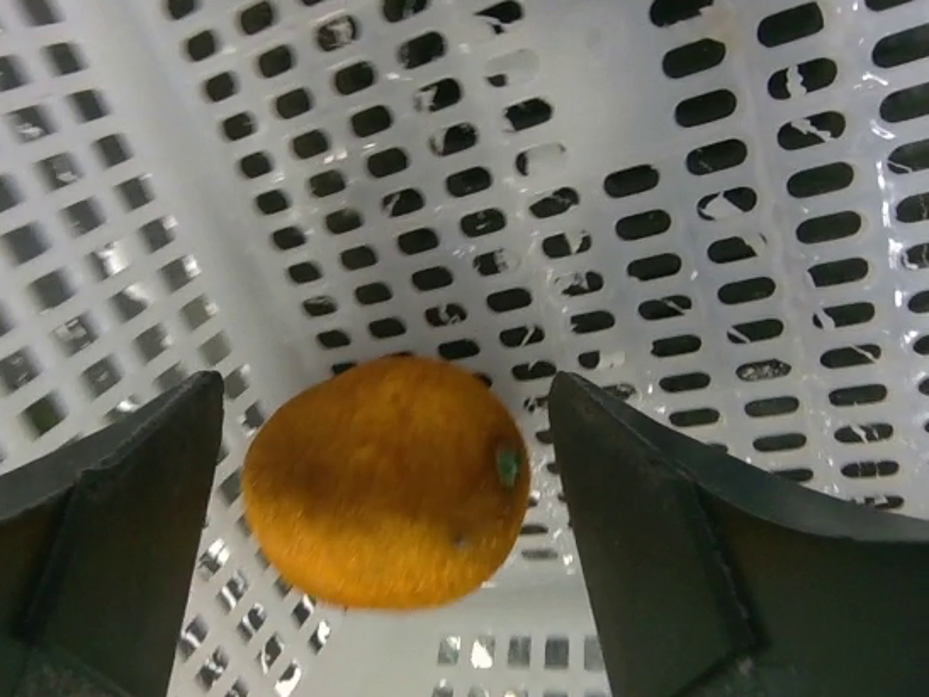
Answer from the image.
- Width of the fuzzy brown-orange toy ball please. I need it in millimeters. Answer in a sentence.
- The fuzzy brown-orange toy ball is approximately 61 millimetres in width.
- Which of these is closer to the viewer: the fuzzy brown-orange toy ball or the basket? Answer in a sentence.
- Between the fuzzy brown-orange toy ball and the basket, the one closer to the camera is the fuzzy brown-orange toy ball.
